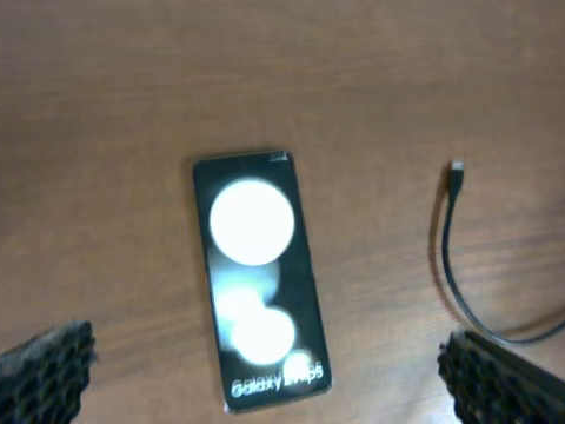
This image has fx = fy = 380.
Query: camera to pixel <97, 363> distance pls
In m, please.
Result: 0.234
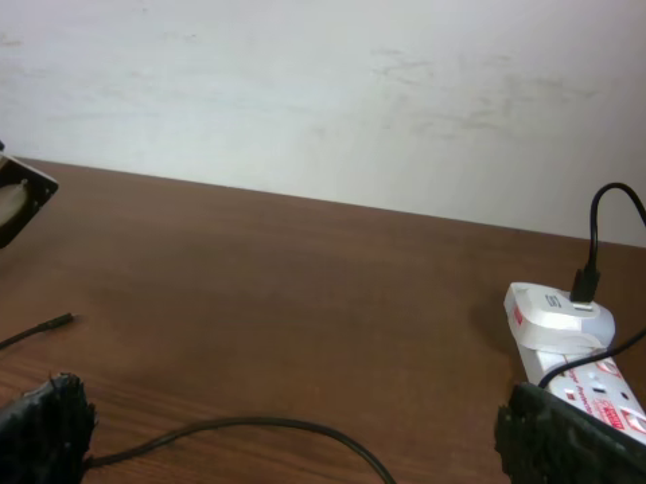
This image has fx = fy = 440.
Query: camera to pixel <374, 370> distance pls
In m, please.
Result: 0.347
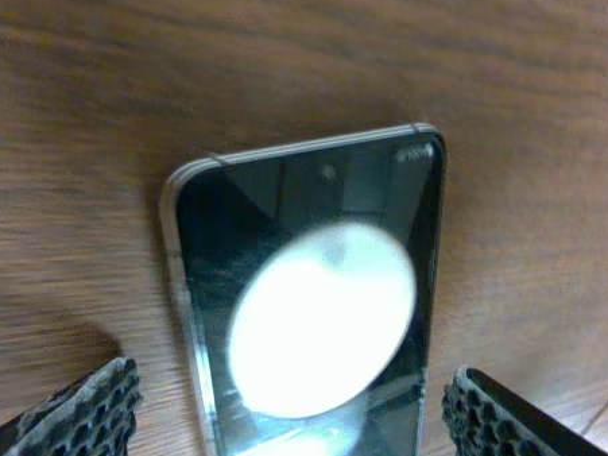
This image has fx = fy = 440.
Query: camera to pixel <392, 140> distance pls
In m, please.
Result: 0.105
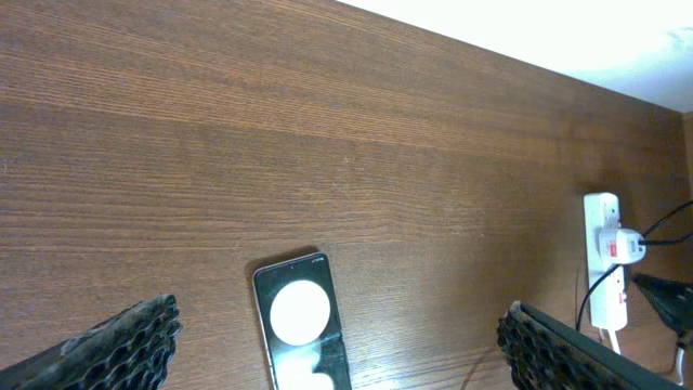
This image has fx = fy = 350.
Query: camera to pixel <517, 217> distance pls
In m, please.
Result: 0.474
